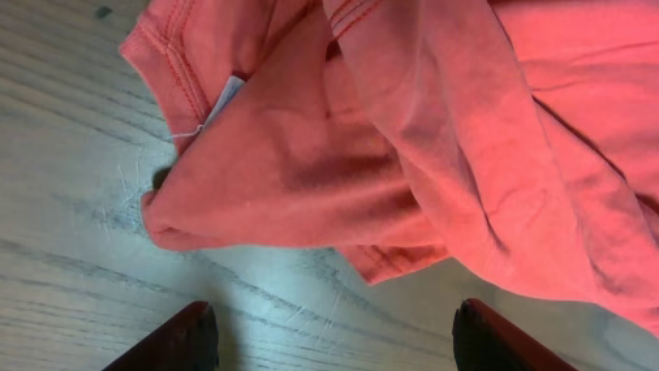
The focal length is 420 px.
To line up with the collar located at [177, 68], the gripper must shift left.
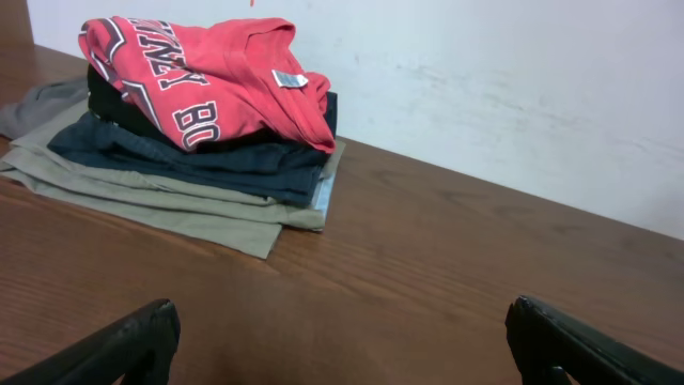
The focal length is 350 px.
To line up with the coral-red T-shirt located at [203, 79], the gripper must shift left.
